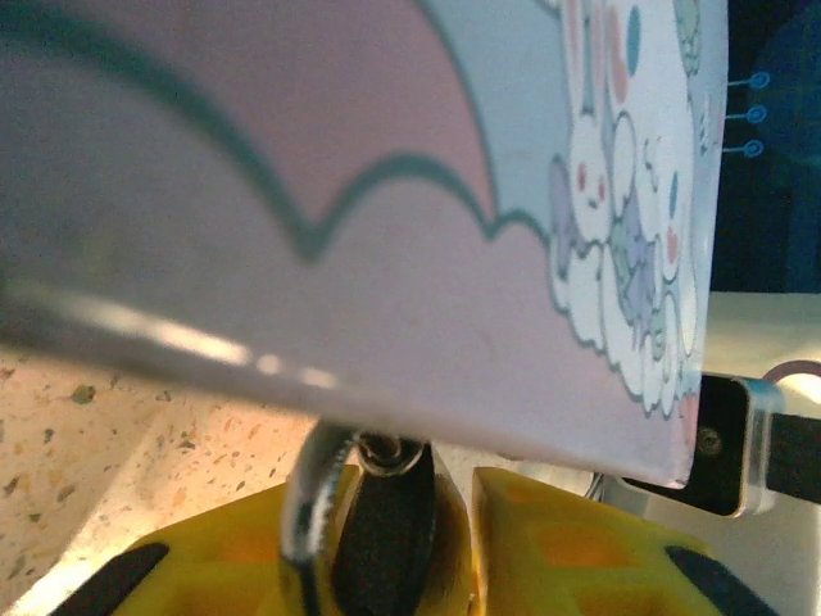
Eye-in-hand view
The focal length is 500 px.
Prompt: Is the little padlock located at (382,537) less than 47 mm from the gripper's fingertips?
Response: Yes

